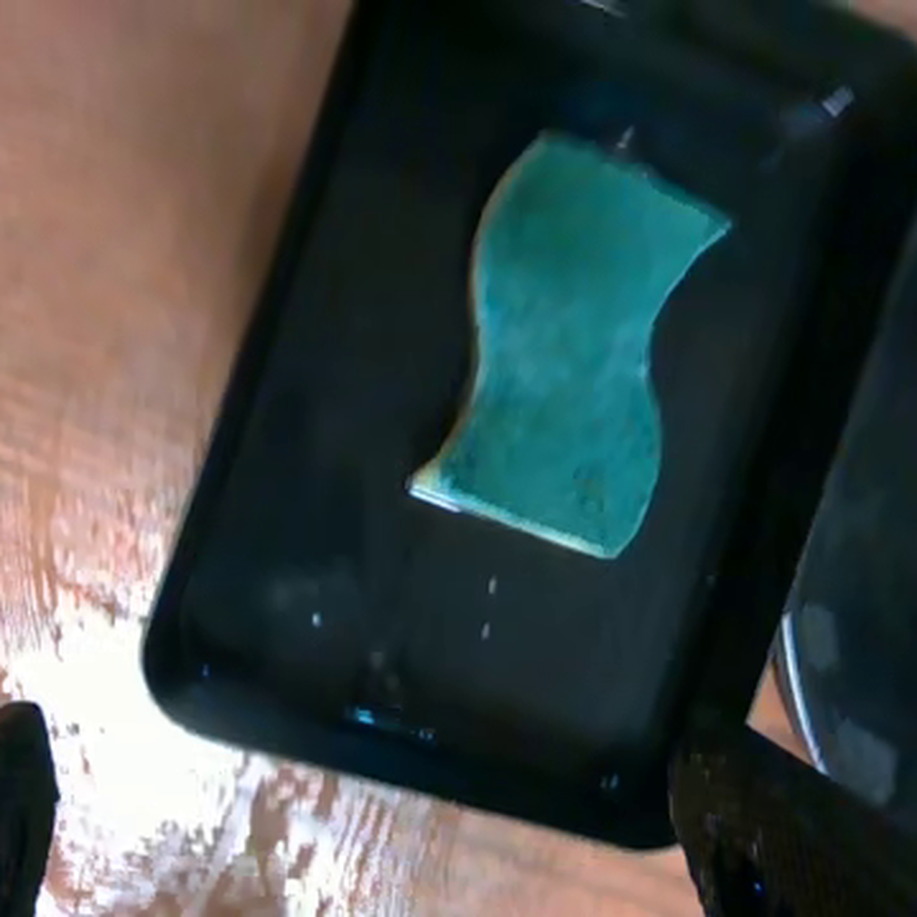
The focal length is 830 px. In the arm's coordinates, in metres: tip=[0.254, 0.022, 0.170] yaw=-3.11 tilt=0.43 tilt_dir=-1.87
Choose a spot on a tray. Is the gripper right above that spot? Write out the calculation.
Tray: at (390, 640)
Where the gripper would land: (279, 537)
Gap right in the picture: about 0.038 m
Gap up in the picture: about -0.035 m
Picture right, in the arm's axes = (cos(yaw), sin(yaw)) = (cos(-3.11), sin(-3.11)) = (-1.000, -0.032)
Picture up, in the arm's axes = (-sin(yaw), cos(yaw)) = (0.032, -1.000)
Move = gap right * picture right + gap up * picture up = 0.038 * (-1.000, -0.032) + (-0.035) * (0.032, -1.000) = (-0.039, 0.034) m
New position = tip + move = (0.254, 0.022) + (-0.039, 0.034) = (0.215, 0.056) m
Distance to move = sqrt((-0.039)^2 + 0.034^2) = 0.052 m
Lined up (within 0.02 m)? 0.052 >= 0.02, so no
